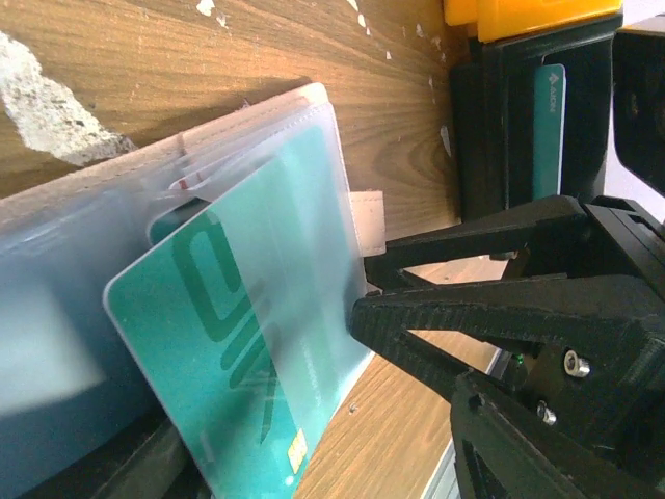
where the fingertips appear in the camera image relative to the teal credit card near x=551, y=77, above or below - Below.
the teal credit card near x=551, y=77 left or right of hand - Right.
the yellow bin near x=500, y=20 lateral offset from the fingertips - Right: 7.7cm.
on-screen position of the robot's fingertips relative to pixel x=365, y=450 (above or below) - Above.
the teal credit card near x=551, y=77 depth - 19.8cm.
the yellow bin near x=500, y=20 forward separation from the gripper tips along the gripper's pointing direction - 14.1cm.
